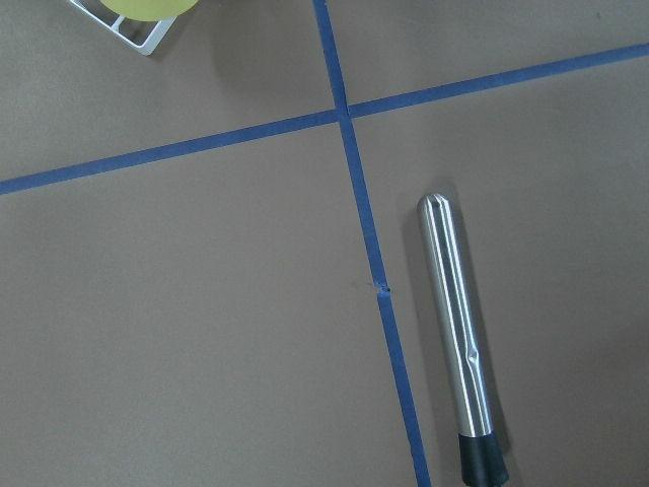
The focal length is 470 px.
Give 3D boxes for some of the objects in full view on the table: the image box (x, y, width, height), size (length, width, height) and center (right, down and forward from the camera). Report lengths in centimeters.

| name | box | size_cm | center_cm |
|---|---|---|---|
| silver metal tube | [418, 194, 75, 243] | [17.4, 2.6, 2.0] | [9.4, 5.1, 34.5] |

